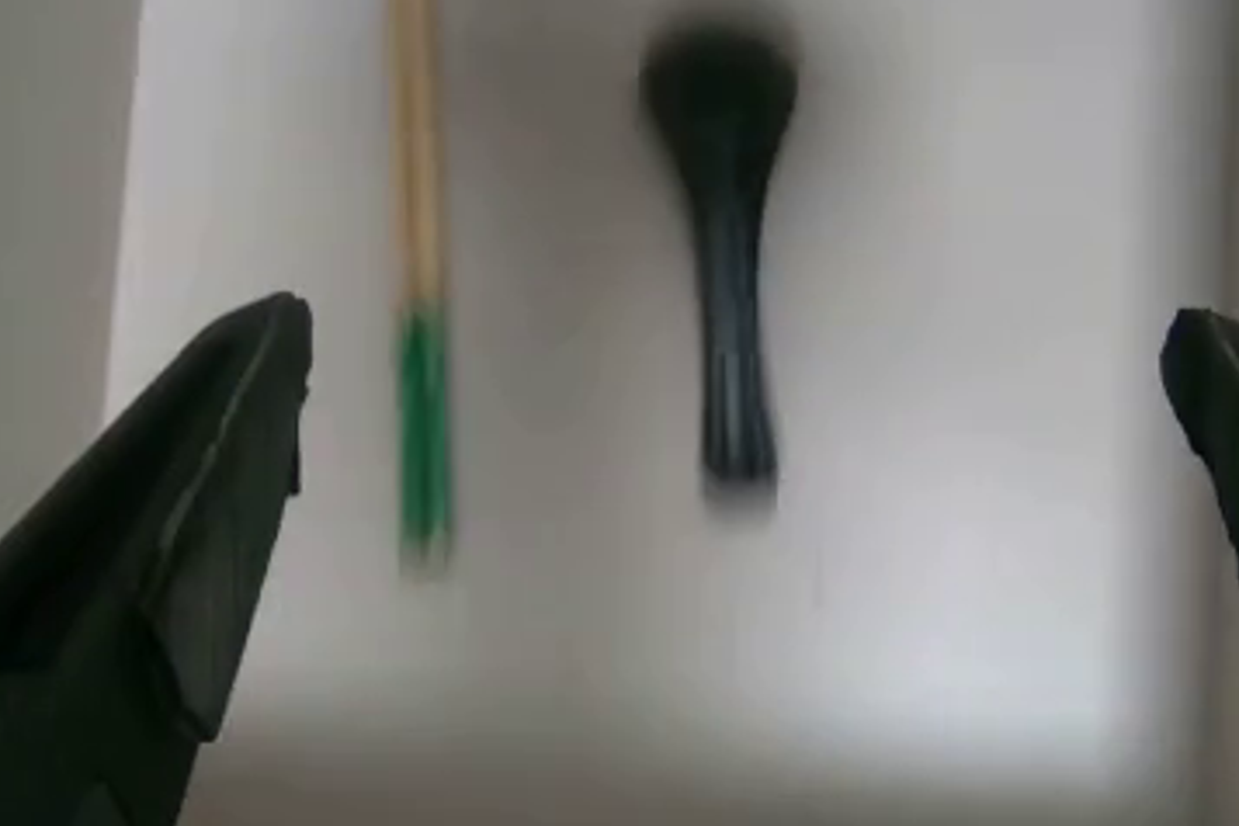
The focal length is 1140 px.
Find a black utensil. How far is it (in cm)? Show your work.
Pixel: (716, 71)
Edges: (720, 26), (720, 484)
Size in the image = 484 − 26 = 458 px
Actual size ≈ 11.9 cm
Depth = focal length × actual size / size in the image = 1140 × 11.9 / 458 = 29.6 cm
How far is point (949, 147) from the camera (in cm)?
29.2
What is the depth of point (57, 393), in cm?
28.3
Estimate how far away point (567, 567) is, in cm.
29.6
